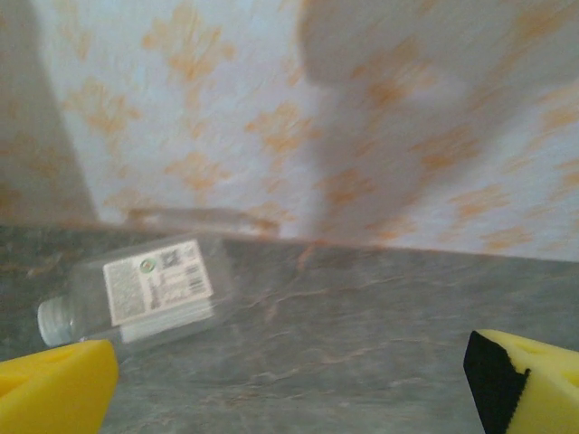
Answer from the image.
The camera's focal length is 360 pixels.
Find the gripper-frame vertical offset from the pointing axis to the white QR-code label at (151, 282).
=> 118 millimetres down
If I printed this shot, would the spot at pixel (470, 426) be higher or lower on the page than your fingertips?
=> lower
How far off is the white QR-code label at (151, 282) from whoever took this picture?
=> 316 millimetres
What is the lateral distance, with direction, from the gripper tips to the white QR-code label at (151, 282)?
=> 123 millimetres left
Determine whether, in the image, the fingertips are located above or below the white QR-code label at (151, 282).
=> below
